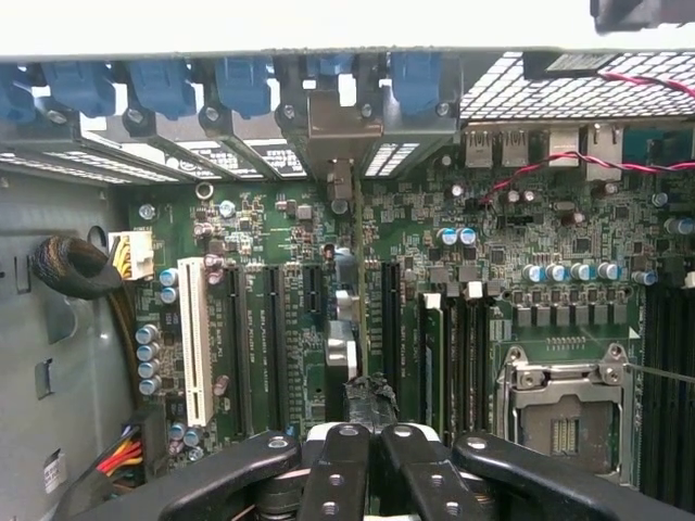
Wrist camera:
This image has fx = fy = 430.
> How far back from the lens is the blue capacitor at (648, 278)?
0.224 metres from the camera.
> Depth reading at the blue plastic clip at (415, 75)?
Roughly 0.100 metres from the viewpoint.
